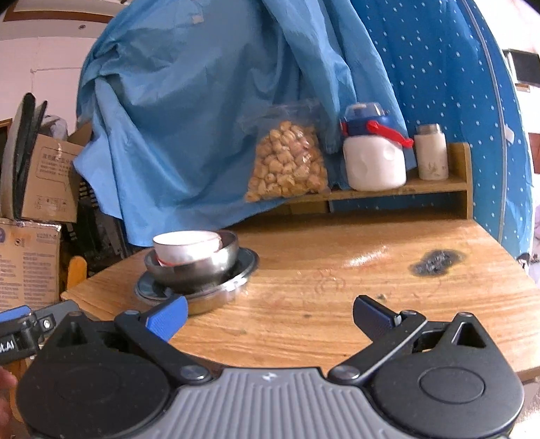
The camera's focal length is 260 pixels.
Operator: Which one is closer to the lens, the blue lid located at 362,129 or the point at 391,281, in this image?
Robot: point at 391,281
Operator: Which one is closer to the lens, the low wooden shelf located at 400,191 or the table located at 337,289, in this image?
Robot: table
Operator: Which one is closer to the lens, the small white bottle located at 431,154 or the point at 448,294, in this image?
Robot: point at 448,294
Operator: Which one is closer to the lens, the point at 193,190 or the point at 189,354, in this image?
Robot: point at 189,354
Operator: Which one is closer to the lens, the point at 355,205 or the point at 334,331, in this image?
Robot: point at 334,331
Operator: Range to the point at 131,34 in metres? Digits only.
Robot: 0.460
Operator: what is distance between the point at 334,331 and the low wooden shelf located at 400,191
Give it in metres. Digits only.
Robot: 0.324
